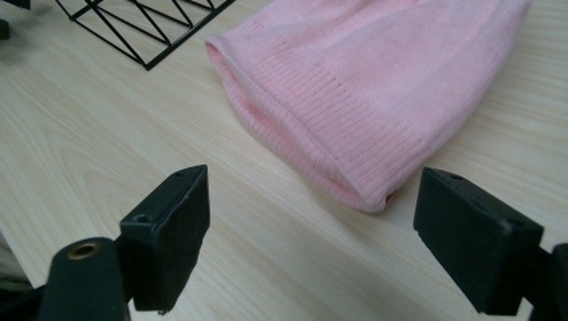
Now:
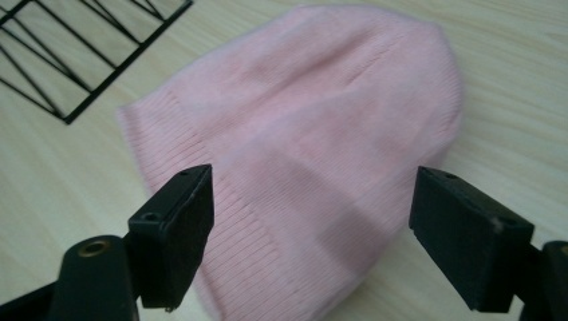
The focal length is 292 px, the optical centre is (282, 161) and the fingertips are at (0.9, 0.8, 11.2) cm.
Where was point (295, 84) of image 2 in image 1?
[369, 5]
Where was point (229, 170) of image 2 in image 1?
[323, 58]
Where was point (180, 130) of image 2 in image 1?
[270, 40]
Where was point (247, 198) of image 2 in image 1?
[341, 79]
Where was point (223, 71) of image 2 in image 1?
[303, 1]
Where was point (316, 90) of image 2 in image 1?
[388, 8]
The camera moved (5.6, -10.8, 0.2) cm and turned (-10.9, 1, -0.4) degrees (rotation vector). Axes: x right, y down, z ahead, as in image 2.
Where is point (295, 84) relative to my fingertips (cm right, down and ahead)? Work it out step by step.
In image 1: (369, 5)
Lens distortion: small
With the camera's turn undone = (369, 5) rotated by (10.9, -1, 0.4) degrees = (376, -74)
Shift in y = -74 - 84 = -158 px
Pixels from centre = -74 - 161 = -235 px
Depth = (focal length * move down - pixels from centre * move ahead) / shift = (292 * (-10.8) - (-235) * 0.2) / (-158) = (-3153.6 - (-47)) / (-158) = -3106.6 / (-158) = 19.7 cm
Right of the camera = (x - centre x) * depth / focal length = (295 - 282) * 19.7 / 292 = 0.9 cm
Down from the camera = (y - centre y) * depth / focal length = (84 - 161) * 19.7 / 292 = -5.2 cm
From the fingertips = (right, down, depth) - fingertips = (0.9, -5.2, 19.7) - (0.9, 0.8, 11.2) = (0.0, -6.0, 8.5) cm
Between the fingers? no
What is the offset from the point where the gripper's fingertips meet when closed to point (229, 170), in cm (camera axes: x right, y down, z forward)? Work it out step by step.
In image 1: (323, 58)
Lens distortion: small
With the camera's turn undone = (323, 58) rotated by (10.9, -1, 0.4) degrees = (322, -9)
Shift in y = -9 - 170 = -179 px
Pixels from centre = -9 - 161 = -170 px
Depth = (focal length * move down - pixels from centre * move ahead) / shift = (292 * (-10.8) - (-170) * 0.2) / (-179) = (-3153.6 - (-34)) / (-179) = -3119.6 / (-179) = 17.4 cm
Right of the camera = (x - centre x) * depth / focal length = (229 - 282) * 17.4 / 292 = -3.2 cm
Down from the camera = (y - centre y) * depth / focal length = (170 - 161) * 17.4 / 292 = 0.5 cm
From the fingertips = (right, down, depth) - fingertips = (-3.2, 0.5, 17.4) - (0.9, 0.8, 11.2) = (-4.1, -0.3, 6.2) cm
Between the fingers? no
